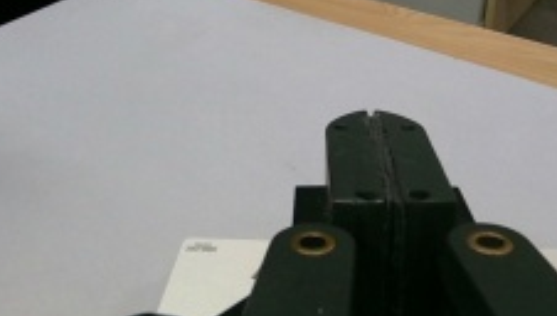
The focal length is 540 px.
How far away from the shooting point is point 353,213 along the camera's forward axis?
0.255 ft

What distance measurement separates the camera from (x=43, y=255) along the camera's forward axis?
0.309 m

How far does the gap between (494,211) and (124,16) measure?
404mm

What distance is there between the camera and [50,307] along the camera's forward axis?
0.926ft

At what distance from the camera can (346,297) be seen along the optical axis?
62mm

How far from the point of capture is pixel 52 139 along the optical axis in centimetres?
39.1

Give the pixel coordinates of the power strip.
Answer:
(210, 275)

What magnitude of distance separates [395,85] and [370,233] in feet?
1.097

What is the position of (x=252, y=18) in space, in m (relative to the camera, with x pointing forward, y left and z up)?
(0.507, 0.024, 0.133)

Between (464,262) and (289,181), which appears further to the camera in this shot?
(289,181)

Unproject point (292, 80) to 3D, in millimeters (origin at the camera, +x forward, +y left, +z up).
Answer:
(417, -12, 61)

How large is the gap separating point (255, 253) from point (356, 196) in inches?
7.39

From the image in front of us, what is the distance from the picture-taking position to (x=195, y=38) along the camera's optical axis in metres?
0.486

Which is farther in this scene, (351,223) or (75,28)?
(75,28)

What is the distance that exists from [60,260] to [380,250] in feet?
0.875

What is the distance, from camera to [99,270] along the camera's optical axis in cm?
29.6

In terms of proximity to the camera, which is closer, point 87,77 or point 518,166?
point 518,166

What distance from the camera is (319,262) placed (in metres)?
0.068
